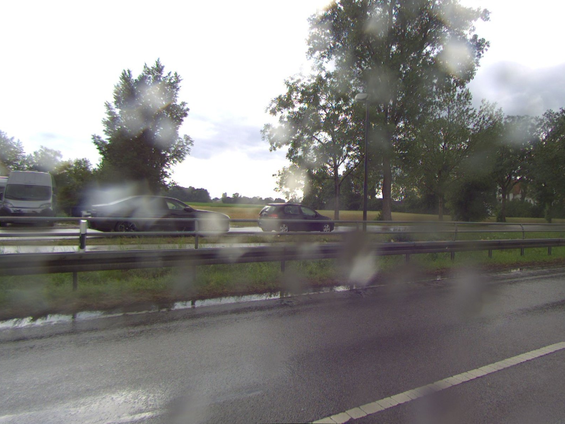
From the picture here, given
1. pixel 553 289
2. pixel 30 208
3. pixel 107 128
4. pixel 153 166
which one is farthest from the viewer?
pixel 153 166

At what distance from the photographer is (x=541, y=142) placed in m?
39.3

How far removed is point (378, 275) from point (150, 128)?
87.3 ft

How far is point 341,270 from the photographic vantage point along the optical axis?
8175mm

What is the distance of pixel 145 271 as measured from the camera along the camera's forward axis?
26.6ft

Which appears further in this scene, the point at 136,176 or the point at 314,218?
the point at 136,176

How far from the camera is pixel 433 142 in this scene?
33094 millimetres

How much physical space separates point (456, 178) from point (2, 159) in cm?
6110

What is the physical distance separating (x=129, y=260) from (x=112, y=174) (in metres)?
35.6

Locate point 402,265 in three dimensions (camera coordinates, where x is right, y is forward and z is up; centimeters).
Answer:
(321, 908, -138)

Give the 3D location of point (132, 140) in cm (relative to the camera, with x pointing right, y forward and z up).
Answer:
(-1221, 2931, 558)

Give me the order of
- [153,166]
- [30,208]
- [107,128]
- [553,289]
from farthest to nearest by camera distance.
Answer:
1. [153,166]
2. [107,128]
3. [30,208]
4. [553,289]

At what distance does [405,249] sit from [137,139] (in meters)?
27.1

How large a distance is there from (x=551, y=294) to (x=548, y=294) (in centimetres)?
5

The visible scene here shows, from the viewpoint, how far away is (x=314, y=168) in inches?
979

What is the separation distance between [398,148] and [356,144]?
5.80 m

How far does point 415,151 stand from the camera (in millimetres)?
34959

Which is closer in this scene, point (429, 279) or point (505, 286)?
point (505, 286)

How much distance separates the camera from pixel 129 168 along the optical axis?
29063mm

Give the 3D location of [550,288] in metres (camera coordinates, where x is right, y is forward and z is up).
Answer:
(5.59, 6.90, -1.54)

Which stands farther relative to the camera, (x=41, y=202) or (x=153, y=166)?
(x=153, y=166)

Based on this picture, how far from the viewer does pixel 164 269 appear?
8.25m

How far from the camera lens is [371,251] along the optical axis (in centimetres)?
872
